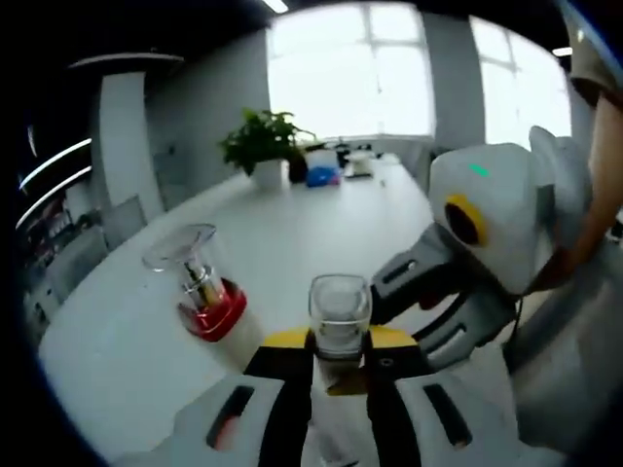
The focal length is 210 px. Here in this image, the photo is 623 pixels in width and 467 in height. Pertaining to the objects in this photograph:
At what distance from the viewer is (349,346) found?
0.321 feet

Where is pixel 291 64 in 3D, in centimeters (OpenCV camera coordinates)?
(-42.4, -184.9, 157.8)

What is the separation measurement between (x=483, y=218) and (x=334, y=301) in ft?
0.25

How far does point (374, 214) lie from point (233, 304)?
43.6 cm

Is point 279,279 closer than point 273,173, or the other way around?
point 279,279

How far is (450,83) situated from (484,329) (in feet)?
7.71

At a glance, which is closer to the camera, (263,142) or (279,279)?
(279,279)

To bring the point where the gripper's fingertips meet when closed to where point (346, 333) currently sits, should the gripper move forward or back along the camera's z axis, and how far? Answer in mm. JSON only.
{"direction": "back", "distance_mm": 29}

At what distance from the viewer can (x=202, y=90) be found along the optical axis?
1.69 meters

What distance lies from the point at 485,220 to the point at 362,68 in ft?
7.48

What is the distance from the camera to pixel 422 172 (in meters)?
1.94

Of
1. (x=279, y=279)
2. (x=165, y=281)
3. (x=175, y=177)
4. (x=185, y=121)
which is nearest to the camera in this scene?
(x=165, y=281)

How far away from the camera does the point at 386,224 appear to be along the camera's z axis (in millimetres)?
441

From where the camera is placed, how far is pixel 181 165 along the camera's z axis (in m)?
2.19

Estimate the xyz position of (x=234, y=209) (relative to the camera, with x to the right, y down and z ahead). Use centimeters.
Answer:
(-33.4, -10.1, 65.0)

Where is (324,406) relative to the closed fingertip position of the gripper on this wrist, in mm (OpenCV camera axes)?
(-4, 99, 16)

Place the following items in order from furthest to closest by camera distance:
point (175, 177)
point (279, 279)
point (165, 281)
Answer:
point (175, 177) > point (279, 279) > point (165, 281)

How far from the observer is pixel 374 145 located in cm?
195.3

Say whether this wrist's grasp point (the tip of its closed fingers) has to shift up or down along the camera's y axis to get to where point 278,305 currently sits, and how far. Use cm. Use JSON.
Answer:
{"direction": "down", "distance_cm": 3.8}

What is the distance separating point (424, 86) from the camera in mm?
1524

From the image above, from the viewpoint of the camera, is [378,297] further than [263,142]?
No

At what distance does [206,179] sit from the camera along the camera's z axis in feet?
7.54

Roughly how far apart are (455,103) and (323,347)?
2354mm

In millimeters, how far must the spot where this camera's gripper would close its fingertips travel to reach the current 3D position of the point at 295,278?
194

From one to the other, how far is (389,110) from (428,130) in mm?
461

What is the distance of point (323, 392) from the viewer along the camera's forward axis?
0.15m

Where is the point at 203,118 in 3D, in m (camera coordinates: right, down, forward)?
(-1.583, -1.500, 1.873)
